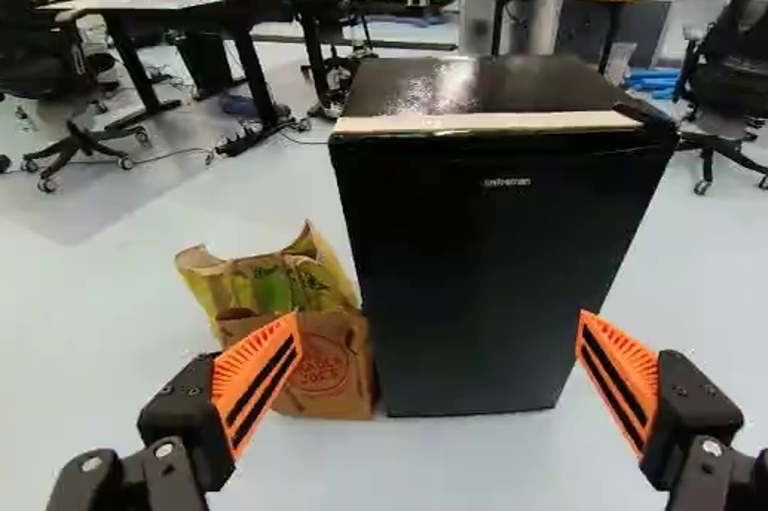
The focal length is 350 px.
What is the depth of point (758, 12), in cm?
140.4
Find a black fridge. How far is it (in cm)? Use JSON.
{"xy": [498, 181], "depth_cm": 48.0}
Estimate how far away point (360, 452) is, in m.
0.869
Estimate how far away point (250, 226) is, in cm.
155.8
